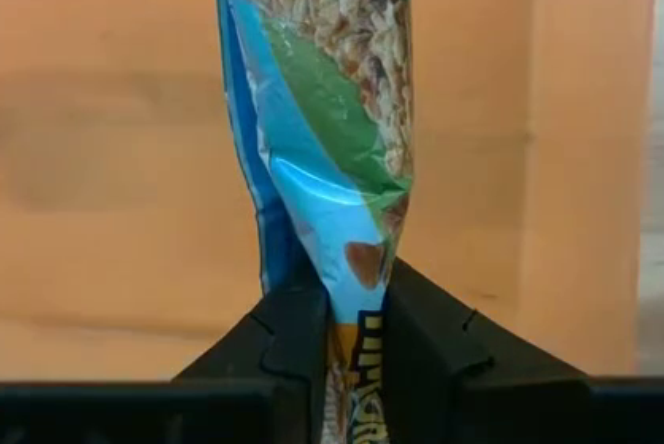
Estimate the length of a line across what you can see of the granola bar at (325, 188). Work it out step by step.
True size ~ 2.9 cm
Edge pixels: (250, 191), (410, 186)
Size in pixels = sqrt((410 - 250)**2 + (191 - 186)**2) = 160 px
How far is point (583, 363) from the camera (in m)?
0.180
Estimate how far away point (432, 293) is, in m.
0.082
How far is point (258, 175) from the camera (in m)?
0.094
